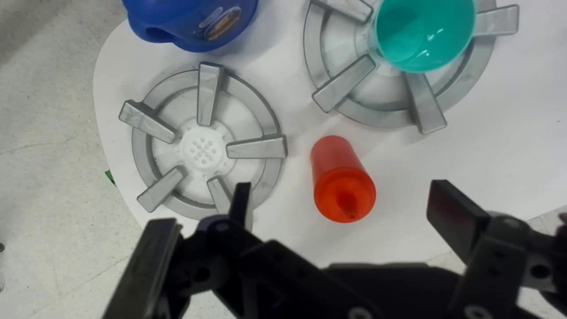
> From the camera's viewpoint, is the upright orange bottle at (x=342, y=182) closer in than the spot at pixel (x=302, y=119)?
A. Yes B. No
A
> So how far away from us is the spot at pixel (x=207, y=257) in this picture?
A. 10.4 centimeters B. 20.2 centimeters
A
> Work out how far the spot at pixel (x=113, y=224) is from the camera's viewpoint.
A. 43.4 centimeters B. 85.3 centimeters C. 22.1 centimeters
B
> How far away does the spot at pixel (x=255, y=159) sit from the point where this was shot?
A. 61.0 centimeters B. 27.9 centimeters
B
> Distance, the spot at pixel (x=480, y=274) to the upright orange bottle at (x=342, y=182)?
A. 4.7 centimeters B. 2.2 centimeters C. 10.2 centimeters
C
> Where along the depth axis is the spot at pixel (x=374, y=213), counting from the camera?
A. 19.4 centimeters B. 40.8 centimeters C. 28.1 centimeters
C
